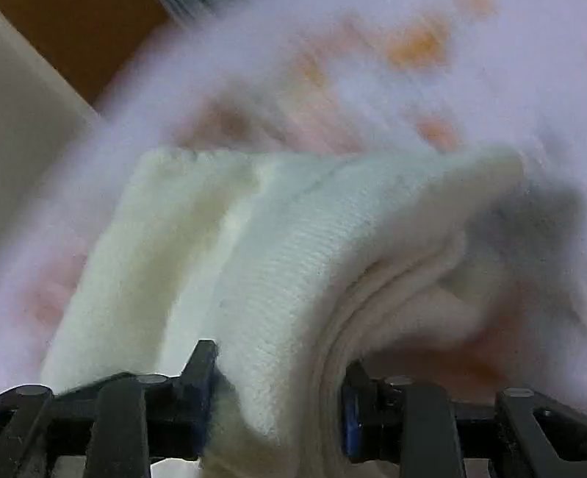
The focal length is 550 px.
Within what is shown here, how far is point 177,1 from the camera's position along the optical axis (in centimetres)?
172.0

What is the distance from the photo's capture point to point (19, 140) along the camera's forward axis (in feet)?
7.761

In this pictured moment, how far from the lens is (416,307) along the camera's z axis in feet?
0.435

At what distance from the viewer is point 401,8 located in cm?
45.8

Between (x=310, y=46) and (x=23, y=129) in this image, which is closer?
(x=310, y=46)

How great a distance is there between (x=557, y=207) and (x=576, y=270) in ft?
0.114

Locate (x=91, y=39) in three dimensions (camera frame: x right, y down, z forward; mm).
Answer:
(-877, -867, 2169)

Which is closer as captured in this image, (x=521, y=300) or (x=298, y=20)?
(x=521, y=300)

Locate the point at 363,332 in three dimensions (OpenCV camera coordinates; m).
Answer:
(0.016, 0.021, 0.121)

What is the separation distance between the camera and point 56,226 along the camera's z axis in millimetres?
734

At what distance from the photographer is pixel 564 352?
164 mm

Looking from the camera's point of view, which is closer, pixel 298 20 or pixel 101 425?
pixel 101 425

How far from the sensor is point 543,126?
241mm

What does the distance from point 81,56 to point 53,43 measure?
0.528ft

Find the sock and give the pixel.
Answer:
(298, 261)

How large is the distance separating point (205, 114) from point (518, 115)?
42.6 centimetres

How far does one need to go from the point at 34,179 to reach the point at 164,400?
8.619 feet

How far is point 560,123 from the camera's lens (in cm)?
23.5
